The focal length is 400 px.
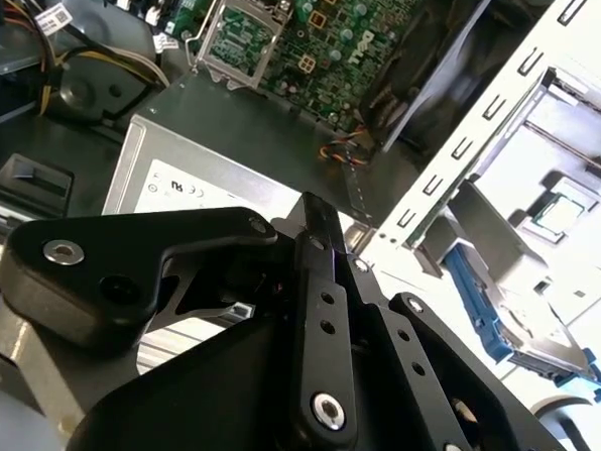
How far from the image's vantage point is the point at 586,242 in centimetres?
42.6

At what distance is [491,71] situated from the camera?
17.9 centimetres

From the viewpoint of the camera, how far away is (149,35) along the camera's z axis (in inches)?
12.32

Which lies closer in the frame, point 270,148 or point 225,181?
point 225,181

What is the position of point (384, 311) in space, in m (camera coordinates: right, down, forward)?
(0.021, 0.021, 0.097)

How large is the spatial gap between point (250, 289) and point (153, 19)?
0.25 meters

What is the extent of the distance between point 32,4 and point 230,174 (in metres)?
0.21

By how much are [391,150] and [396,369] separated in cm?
19.4

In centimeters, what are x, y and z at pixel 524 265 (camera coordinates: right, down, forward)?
(14.8, 2.7, 26.3)

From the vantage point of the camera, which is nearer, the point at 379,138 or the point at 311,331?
the point at 311,331

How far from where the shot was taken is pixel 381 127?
0.719 feet

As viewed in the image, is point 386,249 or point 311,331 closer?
point 311,331

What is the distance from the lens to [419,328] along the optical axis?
105 millimetres

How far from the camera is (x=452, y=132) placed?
188mm

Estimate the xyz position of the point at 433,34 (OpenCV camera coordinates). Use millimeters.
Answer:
(72, -103, 215)

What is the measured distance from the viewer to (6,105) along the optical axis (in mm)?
260

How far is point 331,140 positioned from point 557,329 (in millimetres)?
255

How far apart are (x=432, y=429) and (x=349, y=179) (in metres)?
0.22

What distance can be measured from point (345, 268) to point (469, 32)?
0.437ft

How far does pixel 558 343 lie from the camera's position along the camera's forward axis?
325mm

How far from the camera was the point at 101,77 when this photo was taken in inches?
12.96

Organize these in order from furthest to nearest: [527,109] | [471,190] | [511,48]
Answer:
1. [471,190]
2. [527,109]
3. [511,48]

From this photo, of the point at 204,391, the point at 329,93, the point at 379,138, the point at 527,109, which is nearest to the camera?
the point at 204,391
